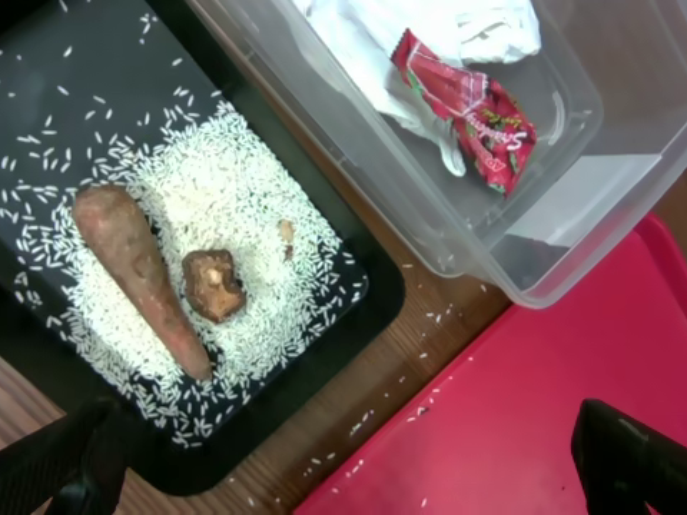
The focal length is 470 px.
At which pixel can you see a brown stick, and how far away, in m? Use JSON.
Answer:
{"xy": [138, 272], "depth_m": 0.254}

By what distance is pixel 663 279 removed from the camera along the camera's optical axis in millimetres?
391

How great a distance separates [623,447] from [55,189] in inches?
11.34

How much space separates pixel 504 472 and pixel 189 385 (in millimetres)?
254

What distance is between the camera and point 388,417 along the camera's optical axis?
0.34 m

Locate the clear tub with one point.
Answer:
(637, 158)

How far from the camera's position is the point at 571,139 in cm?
34.2

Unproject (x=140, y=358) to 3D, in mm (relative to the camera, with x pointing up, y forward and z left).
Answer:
(-61, 283, 123)

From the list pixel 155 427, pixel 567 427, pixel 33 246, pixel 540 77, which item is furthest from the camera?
pixel 567 427

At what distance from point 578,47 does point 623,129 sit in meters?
0.07

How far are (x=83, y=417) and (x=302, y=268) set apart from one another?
8.81 inches

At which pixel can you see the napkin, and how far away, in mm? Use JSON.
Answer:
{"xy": [467, 29], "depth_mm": 294}

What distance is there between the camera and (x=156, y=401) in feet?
0.95

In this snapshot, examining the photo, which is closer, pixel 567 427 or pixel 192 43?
pixel 192 43

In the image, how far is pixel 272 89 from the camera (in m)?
0.29

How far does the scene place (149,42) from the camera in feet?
0.88

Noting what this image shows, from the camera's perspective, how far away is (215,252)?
26.8 centimetres

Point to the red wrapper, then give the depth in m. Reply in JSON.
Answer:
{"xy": [467, 106], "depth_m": 0.300}

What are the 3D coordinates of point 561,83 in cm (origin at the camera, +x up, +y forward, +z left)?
(12.8, 33.8, -16.1)

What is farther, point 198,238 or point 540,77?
point 540,77

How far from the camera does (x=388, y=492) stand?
1.115 feet
